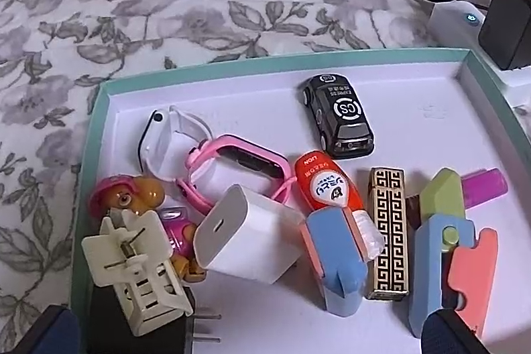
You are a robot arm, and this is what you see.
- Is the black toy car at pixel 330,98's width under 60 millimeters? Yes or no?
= Yes
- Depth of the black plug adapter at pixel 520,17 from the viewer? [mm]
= 235
